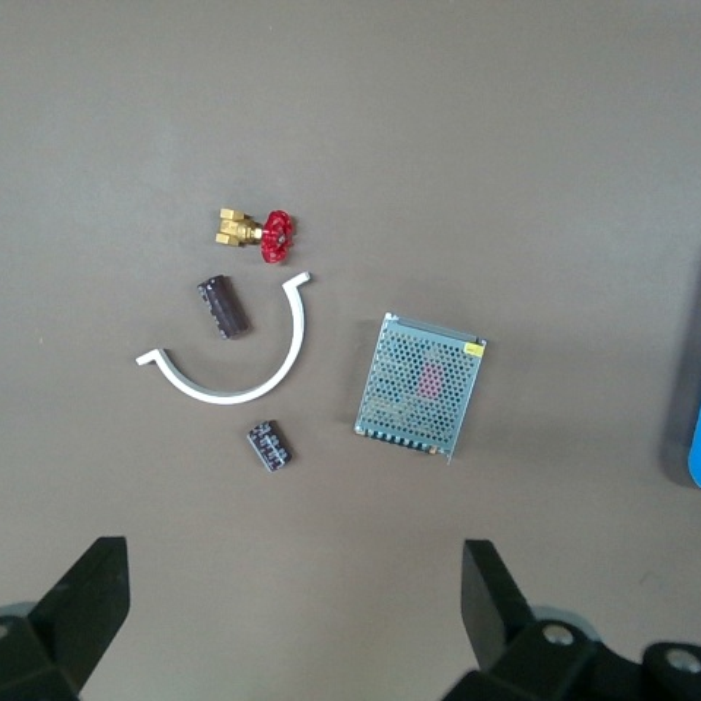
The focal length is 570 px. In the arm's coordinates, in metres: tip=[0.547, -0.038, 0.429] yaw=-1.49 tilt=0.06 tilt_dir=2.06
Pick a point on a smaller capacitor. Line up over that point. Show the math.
Smaller capacitor: pixel (216, 292)
Where the gripper would land: (344, 369)
Gap right in the image ≈ -0.125 m
Gap up in the image ≈ 0.082 m
Image right, in the arm's axes = (cos(yaw), sin(yaw)) = (cos(-1.49), sin(-1.49)) = (0.081, -0.997)
Image up, in the arm's axes = (-sin(yaw), cos(yaw)) = (0.997, 0.081)
Move = gap right × image right + gap up × image up = -0.125 × (0.081, -0.997) + 0.082 × (0.997, 0.081) = (0.072, 0.131) m
Goal = tip + move = (0.547, -0.038) + (0.072, 0.131) = (0.619, 0.093) m
Distance to move = √(0.072² + 0.131²) = 0.149 m
Lined up to begin with (within 0.02 m)? 0.149 ≥ 0.02, so no
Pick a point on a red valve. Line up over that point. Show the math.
Red valve: pixel (278, 230)
Where the gripper would land: (344, 369)
Gap right in the image ≈ -0.059 m
Gap up in the image ≈ 0.141 m
Image right, in the arm's axes = (cos(yaw), sin(yaw)) = (cos(-1.49), sin(-1.49)) = (0.081, -0.997)
Image up, in the arm's axes = (-sin(yaw), cos(yaw)) = (0.997, 0.081)
Move = gap right × image right + gap up × image up = -0.059 × (0.081, -0.997) + 0.141 × (0.997, 0.081) = (0.136, 0.070) m
Goal = tip + move = (0.547, -0.038) + (0.136, 0.070) = (0.683, 0.032) m
Distance to move = √(0.136² + 0.070²) = 0.153 m
Lined up to begin with (within 0.02 m)? 0.153 ≥ 0.02, so no
